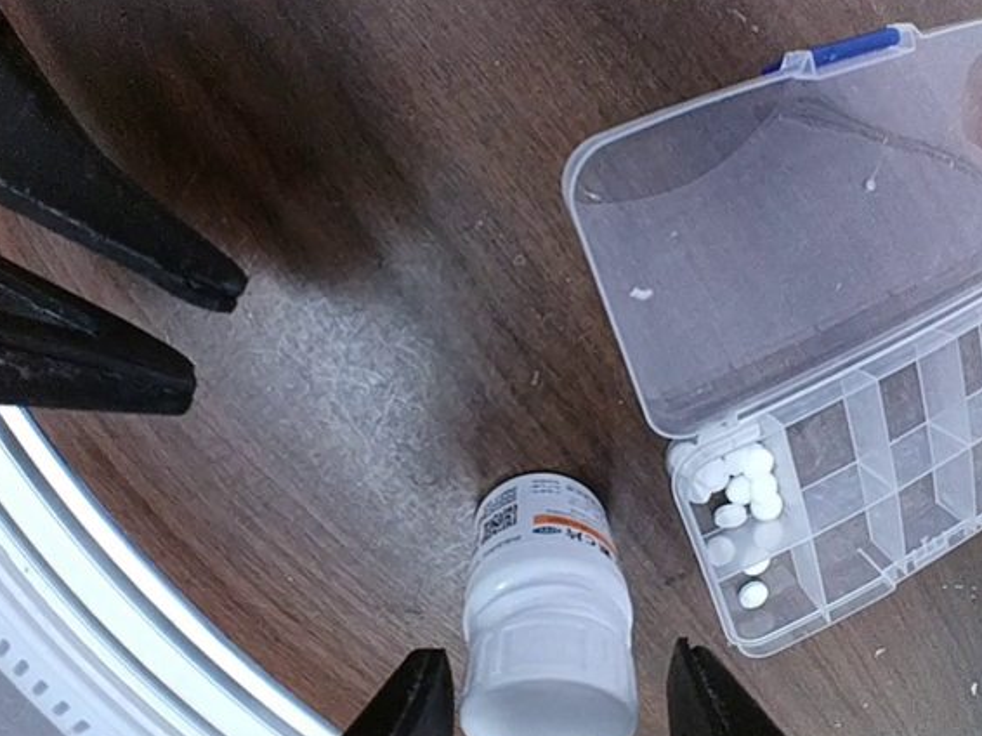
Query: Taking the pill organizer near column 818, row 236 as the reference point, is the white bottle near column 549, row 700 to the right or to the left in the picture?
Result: left
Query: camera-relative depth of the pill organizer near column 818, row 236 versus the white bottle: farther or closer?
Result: farther
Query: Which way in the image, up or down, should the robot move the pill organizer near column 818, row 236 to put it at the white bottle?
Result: down
